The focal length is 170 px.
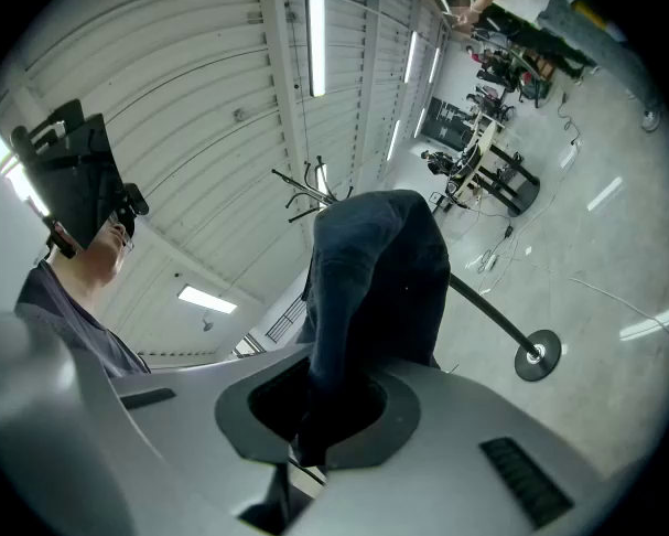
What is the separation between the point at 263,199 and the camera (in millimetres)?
2136

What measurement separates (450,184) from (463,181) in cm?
14.6

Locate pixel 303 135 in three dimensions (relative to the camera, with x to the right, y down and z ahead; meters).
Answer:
(-0.392, -1.764, 1.846)

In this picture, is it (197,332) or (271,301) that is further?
(271,301)

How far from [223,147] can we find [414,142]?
5.448 metres

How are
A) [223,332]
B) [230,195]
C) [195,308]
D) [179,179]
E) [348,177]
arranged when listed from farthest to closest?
[348,177] → [223,332] → [195,308] → [230,195] → [179,179]

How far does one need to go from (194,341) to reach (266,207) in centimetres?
277.9

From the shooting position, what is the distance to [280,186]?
88.54 inches

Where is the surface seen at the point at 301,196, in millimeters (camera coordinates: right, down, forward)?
(-550, -1199, 2651)

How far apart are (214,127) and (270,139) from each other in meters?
0.710

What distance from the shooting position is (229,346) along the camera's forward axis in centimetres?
343.6

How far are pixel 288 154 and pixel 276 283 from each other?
2833mm

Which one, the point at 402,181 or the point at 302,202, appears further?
the point at 402,181

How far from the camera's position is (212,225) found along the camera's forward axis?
1671 mm

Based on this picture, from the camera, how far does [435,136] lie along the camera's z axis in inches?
163.58

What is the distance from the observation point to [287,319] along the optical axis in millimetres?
5037

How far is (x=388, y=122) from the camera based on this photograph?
322.9cm

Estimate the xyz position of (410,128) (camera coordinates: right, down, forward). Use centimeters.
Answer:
(239.5, -427.5, 402.7)

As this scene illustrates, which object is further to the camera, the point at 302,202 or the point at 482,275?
the point at 302,202

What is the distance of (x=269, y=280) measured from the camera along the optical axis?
11.561ft

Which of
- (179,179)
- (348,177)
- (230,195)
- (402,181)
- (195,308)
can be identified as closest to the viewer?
(179,179)

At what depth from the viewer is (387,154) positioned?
3.937 meters

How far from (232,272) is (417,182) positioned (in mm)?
5532
